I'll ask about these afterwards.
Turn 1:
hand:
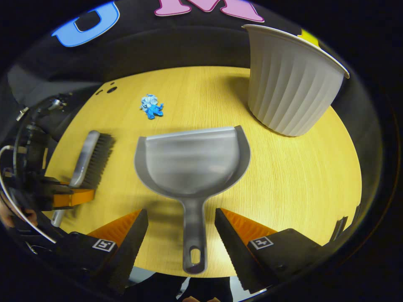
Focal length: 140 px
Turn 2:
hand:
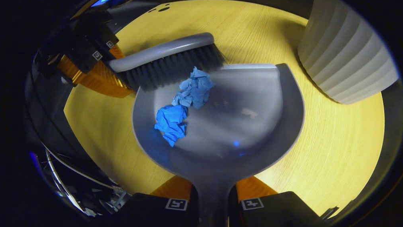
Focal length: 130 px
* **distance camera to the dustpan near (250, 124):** 5.6 inches
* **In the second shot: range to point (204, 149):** 5.8 inches
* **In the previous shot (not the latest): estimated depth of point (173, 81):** 15.3 inches
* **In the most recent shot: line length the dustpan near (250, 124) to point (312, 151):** 4.5 inches
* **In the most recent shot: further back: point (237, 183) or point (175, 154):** Point (175, 154)
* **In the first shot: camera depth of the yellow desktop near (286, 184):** 8.1 inches
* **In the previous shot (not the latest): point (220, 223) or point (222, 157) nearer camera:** Point (220, 223)
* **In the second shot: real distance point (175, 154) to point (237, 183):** 3.2 inches
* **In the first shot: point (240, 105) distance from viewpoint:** 12.4 inches
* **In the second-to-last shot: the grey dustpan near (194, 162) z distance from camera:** 9.0 inches
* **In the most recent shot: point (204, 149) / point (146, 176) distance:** 4.4 inches
